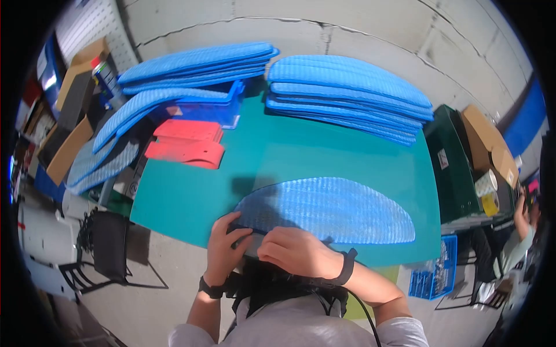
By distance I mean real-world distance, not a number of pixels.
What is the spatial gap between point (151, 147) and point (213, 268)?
1.383ft

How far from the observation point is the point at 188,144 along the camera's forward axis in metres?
0.435

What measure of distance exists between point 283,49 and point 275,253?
58.2 cm

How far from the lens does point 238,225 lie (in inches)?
15.00

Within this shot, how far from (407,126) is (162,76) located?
0.786 metres

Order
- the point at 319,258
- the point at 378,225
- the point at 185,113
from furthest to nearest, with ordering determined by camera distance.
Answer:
the point at 185,113 → the point at 378,225 → the point at 319,258

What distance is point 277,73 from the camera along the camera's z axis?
1.302 feet

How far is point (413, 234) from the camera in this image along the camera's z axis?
1.269 feet

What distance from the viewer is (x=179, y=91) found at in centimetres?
37.6

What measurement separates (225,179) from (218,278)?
0.248 m

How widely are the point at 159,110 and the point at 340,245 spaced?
67.1 centimetres

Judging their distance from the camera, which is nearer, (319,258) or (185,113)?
(319,258)

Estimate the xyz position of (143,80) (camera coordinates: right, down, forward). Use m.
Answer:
(-0.442, -0.300, 0.372)

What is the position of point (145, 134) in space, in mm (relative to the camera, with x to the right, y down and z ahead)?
(-553, -163, 545)

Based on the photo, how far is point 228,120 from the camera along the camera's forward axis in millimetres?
486

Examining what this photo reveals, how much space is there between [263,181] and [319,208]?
158mm

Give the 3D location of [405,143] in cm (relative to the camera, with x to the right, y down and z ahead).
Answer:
(43.7, -11.4, 52.0)

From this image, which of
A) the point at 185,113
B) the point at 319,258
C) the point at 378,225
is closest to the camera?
the point at 319,258

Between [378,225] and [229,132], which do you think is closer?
[378,225]

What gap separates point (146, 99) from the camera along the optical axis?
0.333m

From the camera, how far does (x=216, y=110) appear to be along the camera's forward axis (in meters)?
0.439

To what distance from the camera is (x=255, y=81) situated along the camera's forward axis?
22.01 inches
